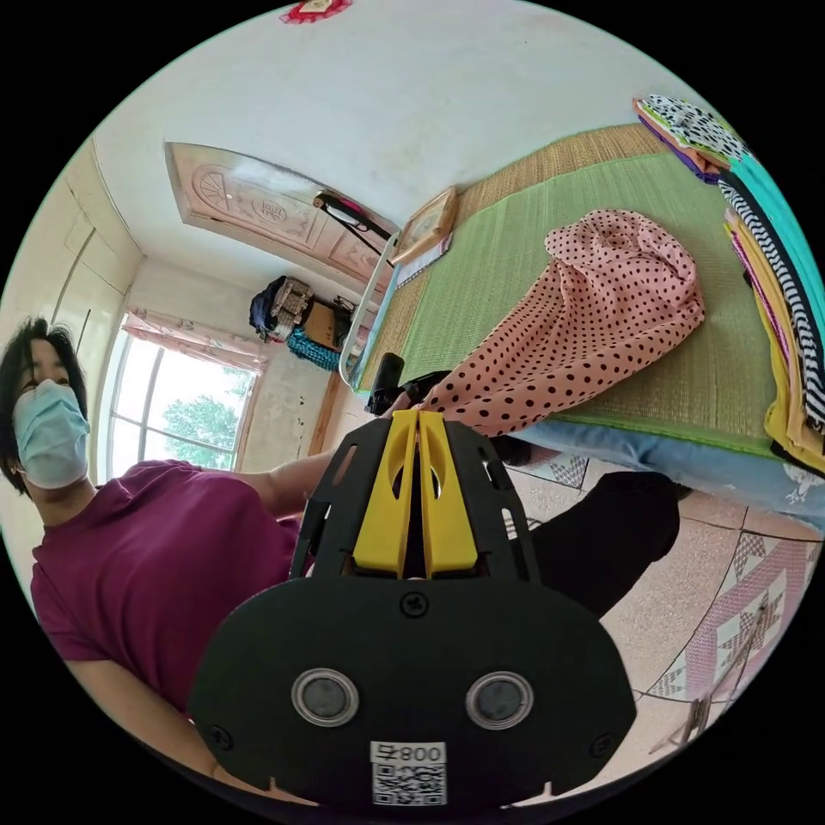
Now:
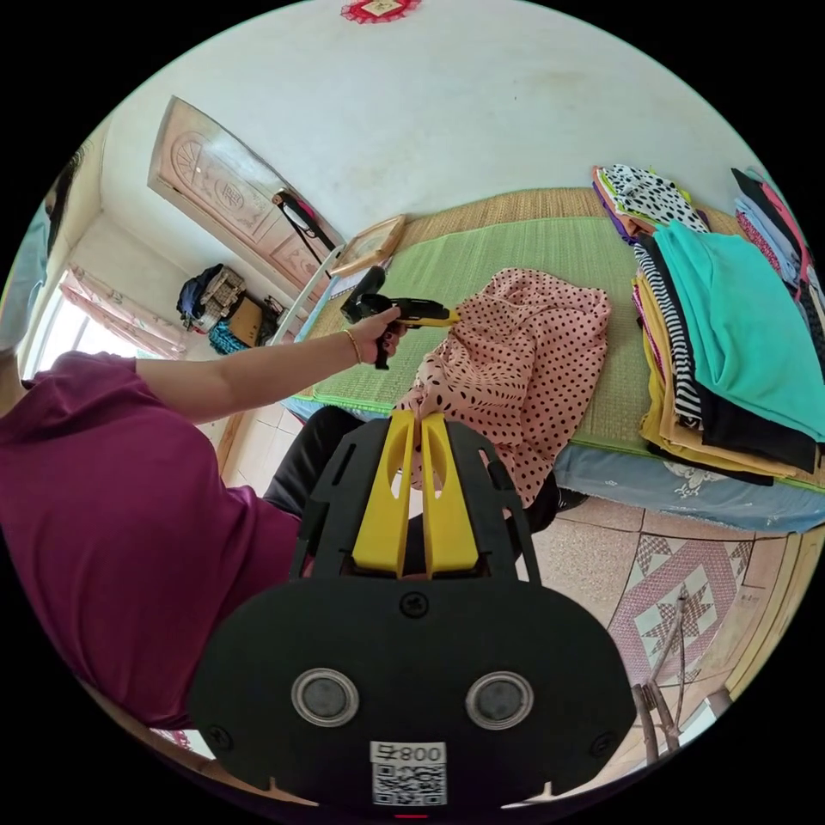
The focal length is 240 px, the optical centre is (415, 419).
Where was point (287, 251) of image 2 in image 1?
[344, 250]
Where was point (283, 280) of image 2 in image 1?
[347, 278]
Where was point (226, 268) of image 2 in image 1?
[289, 278]
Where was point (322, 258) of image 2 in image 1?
[380, 249]
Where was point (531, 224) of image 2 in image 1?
[595, 170]
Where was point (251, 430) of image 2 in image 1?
[341, 423]
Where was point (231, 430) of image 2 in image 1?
[321, 426]
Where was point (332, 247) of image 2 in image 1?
[387, 236]
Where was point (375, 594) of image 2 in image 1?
on the gripper
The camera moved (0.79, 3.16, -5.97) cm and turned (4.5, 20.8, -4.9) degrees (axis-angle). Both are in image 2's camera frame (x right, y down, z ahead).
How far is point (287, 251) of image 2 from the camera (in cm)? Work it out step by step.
In image 1: (344, 250)
Lens distortion: too large to triangulate
Estimated depth ≈ 146.0 cm
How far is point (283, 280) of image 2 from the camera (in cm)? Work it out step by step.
In image 1: (347, 278)
Lens distortion: too large to triangulate
Estimated depth ≈ 183.7 cm
